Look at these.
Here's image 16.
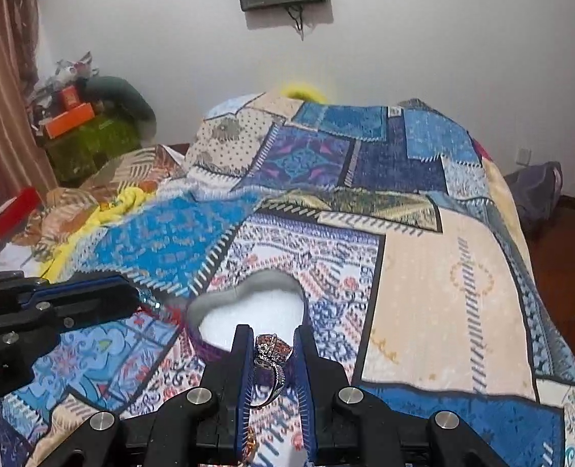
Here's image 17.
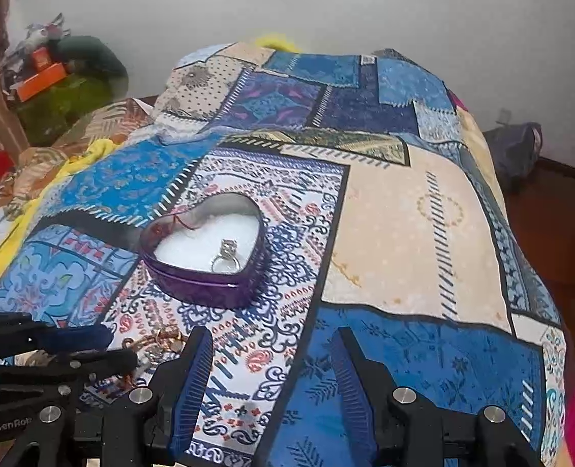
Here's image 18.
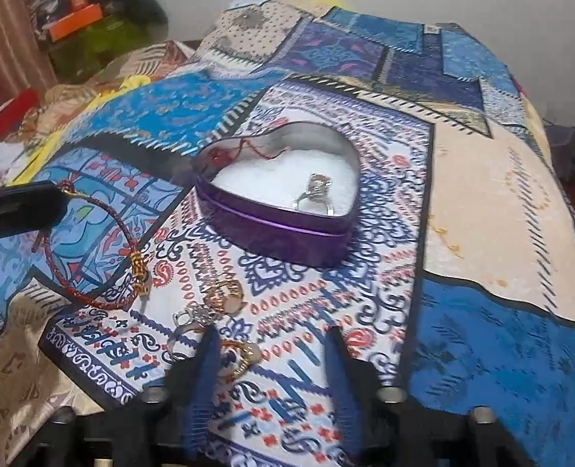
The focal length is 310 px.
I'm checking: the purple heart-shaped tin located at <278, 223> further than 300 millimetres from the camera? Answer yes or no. No.
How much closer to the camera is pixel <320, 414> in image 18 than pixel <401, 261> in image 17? 150 millimetres.
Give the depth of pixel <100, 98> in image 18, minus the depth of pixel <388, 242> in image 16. 199 millimetres.
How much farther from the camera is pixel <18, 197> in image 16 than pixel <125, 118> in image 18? 669 millimetres.
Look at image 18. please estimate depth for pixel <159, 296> Approximately 156 millimetres.
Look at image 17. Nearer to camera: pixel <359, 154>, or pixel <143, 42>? Pixel <359, 154>.
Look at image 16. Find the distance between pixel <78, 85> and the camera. Approximately 1275 millimetres.
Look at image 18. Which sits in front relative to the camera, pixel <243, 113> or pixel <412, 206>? Pixel <412, 206>.
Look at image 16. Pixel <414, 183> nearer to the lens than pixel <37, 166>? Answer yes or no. Yes.
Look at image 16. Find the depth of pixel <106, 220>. Approximately 624 millimetres.
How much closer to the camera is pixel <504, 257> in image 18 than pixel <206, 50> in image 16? 1246 millimetres.
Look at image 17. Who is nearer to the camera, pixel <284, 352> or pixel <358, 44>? Pixel <284, 352>.
